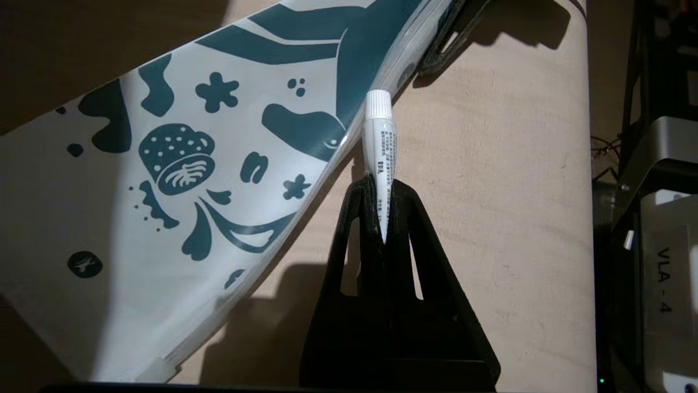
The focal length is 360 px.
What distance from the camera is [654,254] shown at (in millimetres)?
354

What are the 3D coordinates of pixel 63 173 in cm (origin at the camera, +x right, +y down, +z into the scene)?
(-11.3, -1.0, 14.1)

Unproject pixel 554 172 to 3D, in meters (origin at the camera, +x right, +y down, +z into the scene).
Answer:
(0.103, -0.013, 0.179)

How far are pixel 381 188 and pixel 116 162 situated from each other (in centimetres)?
10.9

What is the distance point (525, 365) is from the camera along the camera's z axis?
14.9 cm

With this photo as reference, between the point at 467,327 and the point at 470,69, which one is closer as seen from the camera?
the point at 467,327

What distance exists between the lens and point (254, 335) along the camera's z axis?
14.3 cm

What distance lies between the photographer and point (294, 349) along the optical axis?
0.14m

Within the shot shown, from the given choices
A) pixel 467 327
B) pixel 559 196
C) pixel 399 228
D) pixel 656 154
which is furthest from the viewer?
pixel 656 154

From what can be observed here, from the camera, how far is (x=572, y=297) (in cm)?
16.2

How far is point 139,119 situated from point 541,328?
19.4cm

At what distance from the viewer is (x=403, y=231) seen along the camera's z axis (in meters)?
0.11

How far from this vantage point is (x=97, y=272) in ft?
0.44

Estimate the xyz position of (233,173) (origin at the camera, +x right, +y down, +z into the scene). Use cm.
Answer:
(-4.8, -1.0, 14.8)

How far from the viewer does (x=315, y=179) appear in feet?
0.49

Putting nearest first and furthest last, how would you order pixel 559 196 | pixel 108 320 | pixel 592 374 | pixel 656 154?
pixel 108 320, pixel 592 374, pixel 559 196, pixel 656 154

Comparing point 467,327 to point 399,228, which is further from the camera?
point 399,228

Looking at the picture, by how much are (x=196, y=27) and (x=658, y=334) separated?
1.489ft

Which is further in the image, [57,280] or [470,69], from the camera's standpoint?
[470,69]

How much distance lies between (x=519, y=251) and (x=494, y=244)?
13mm

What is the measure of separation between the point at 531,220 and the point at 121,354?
0.590 ft

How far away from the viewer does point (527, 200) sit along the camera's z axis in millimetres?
172

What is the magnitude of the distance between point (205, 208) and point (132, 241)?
30 mm
